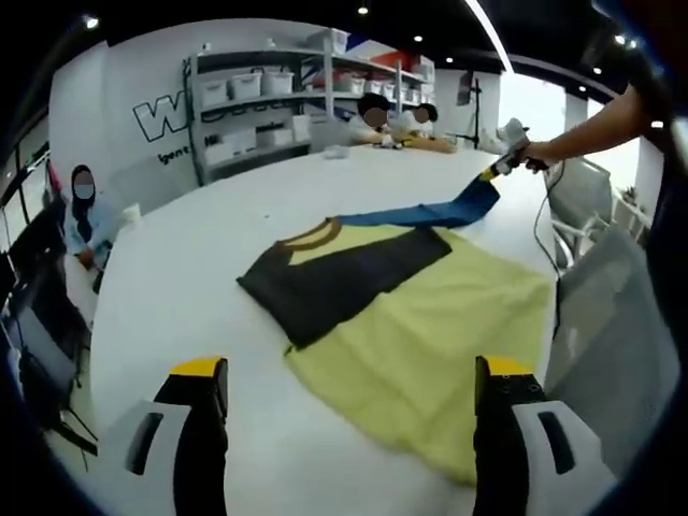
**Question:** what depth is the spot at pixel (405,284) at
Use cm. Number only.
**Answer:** 30.6

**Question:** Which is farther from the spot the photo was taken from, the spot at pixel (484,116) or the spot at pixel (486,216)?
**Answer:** spot at pixel (484,116)

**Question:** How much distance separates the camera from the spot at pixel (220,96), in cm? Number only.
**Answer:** 142.0

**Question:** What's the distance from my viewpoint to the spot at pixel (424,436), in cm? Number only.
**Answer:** 14.1

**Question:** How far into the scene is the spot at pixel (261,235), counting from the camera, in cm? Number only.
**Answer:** 43.2

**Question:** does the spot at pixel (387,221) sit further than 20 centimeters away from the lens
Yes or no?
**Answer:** Yes

